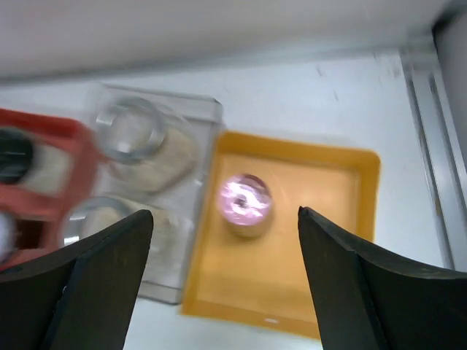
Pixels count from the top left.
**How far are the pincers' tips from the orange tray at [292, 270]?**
Around 22.4 centimetres, I'd say.

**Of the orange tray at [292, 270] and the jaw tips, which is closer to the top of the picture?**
The jaw tips are closer to the top edge than the orange tray at [292, 270].

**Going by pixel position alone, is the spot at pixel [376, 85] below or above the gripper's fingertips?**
The spot at pixel [376, 85] appears above the gripper's fingertips in the picture.

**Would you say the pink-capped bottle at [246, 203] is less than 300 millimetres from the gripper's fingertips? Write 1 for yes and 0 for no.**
1

